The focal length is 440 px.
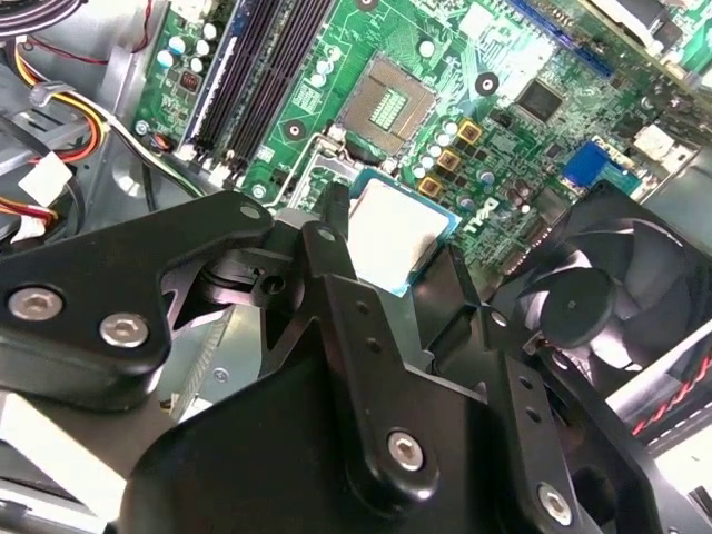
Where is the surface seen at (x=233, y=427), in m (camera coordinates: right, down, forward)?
(-0.017, 0.023, 0.061)

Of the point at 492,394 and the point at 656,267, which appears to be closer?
the point at 492,394

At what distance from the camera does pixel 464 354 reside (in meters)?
0.115

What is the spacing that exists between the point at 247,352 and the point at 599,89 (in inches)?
8.72

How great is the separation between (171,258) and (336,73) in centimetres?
18.0

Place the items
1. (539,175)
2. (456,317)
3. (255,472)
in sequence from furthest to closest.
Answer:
(539,175) > (456,317) > (255,472)

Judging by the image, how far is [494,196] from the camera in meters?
0.264

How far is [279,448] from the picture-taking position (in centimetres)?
6.2

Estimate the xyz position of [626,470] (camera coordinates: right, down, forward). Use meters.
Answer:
(0.056, 0.042, 0.090)

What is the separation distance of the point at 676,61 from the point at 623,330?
0.103 m

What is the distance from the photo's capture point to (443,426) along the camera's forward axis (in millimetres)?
79

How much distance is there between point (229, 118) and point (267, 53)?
1.58 inches

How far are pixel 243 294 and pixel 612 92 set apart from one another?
22.8 centimetres

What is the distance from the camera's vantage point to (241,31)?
0.685 feet

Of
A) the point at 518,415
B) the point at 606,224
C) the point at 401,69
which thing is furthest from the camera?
the point at 401,69

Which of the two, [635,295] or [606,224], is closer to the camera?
[635,295]

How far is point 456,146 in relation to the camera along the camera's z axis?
0.813 feet

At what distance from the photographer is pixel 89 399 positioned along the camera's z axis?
2.40 inches

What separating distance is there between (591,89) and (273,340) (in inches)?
8.67

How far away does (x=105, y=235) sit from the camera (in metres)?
0.079

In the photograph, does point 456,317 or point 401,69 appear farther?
point 401,69

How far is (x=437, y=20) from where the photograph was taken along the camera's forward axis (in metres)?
0.216

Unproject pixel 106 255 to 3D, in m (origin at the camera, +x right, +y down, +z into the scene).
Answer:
(-0.043, -0.002, 0.075)
